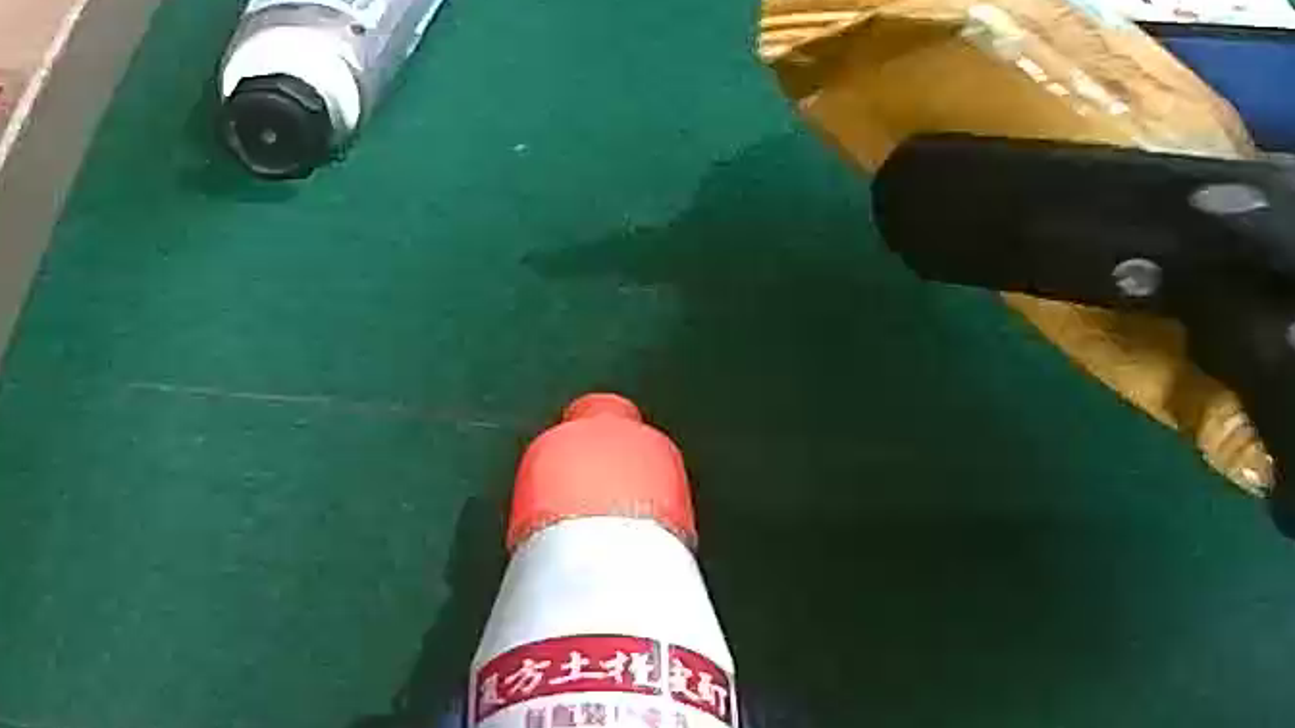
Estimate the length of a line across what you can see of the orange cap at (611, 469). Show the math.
Actual size: about 1.9 cm
Edge pixels: (517, 471), (683, 468)
Apparent size = sqrt((683 - 517)^2 + (471 - 468)^2) = 166 px
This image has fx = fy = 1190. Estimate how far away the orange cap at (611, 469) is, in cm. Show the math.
Depth = focal length * actual size / apparent size = 1190 * 1.9 / 166 = 13.6 cm
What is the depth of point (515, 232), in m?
0.18
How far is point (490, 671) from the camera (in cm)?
11.4
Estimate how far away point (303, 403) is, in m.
0.15
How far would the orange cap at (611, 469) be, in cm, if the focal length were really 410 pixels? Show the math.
Depth = focal length * actual size / apparent size = 410 * 1.9 / 166 = 4.7 cm
